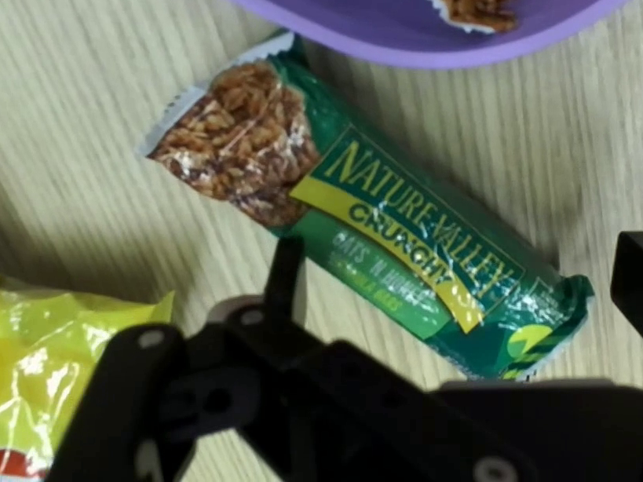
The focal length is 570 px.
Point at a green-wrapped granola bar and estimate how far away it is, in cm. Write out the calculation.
Location: (257, 137)
Opposite edges: (203, 84), (572, 333)
Size in the image = sqrt((572 - 203)^2 + (333 - 84)^2) = 445 px
Actual size ≈ 12.6 cm
Distance from the camera = focal length * actual size / size in the image = 570 * 12.6 / 445 = 16.1 cm
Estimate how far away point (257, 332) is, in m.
0.107
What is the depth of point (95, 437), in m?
0.082
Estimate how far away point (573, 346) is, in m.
0.195
